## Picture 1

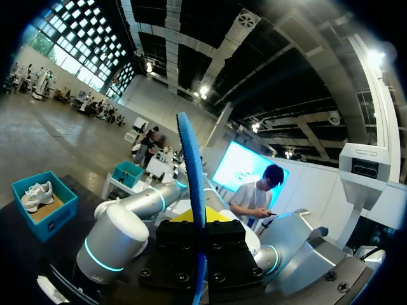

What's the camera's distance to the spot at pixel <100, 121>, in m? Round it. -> 5.9
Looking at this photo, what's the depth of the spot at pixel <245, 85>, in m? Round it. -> 4.9
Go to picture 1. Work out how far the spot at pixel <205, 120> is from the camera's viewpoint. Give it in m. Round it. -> 7.8
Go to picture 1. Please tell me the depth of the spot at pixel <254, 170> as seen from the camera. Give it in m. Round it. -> 1.8
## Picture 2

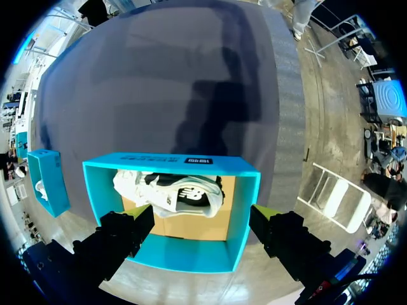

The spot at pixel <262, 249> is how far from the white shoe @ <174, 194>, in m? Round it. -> 1.7
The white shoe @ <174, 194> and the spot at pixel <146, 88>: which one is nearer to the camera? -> white shoe @ <174, 194>
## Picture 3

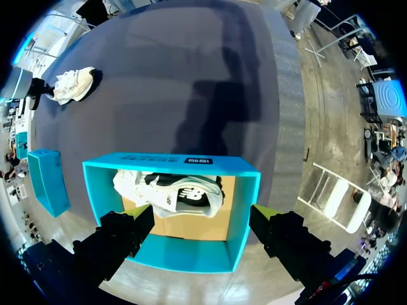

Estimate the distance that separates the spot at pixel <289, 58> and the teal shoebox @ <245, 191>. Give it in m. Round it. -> 0.4
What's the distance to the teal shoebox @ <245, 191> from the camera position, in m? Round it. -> 0.3
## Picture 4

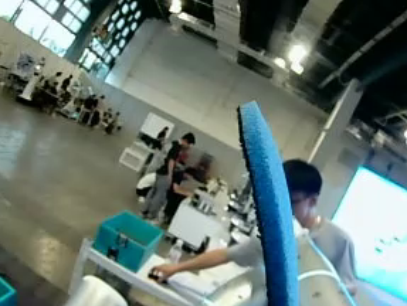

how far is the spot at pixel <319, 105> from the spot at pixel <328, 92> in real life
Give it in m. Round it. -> 0.4
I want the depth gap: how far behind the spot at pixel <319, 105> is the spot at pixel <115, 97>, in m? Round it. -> 1.1
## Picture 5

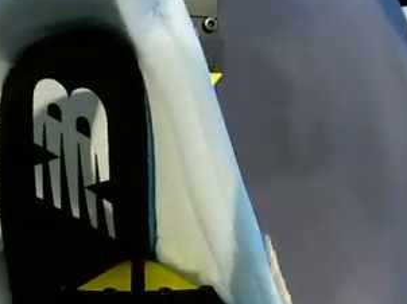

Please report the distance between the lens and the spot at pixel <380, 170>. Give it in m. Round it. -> 0.2
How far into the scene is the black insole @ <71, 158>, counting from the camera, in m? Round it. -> 0.1
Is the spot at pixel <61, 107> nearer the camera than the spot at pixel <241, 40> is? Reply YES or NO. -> YES
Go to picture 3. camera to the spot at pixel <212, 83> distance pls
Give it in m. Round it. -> 0.3
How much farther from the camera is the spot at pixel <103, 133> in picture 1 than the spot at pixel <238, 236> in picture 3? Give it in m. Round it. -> 4.7
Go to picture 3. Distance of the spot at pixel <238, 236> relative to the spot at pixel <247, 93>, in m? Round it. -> 0.4
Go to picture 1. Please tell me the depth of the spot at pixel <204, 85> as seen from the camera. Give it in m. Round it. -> 6.2
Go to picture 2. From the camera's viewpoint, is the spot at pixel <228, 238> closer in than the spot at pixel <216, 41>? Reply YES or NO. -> NO
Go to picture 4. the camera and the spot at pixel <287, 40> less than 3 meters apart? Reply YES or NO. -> NO
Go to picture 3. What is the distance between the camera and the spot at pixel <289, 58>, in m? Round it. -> 0.3
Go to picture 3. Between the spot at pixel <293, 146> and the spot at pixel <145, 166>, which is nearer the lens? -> spot at pixel <145, 166>
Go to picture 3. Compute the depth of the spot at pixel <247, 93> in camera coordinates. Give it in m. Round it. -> 0.3
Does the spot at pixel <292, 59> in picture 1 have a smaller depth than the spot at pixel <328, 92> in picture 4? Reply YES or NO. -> YES
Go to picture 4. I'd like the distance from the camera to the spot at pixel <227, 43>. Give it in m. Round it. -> 8.2
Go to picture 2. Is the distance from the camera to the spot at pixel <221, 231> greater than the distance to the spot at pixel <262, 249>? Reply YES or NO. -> NO
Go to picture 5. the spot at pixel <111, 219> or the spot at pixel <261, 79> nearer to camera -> spot at pixel <111, 219>
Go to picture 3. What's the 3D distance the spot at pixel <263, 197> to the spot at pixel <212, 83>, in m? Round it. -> 0.4
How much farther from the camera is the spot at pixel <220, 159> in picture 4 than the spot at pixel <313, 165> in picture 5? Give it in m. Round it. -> 7.1
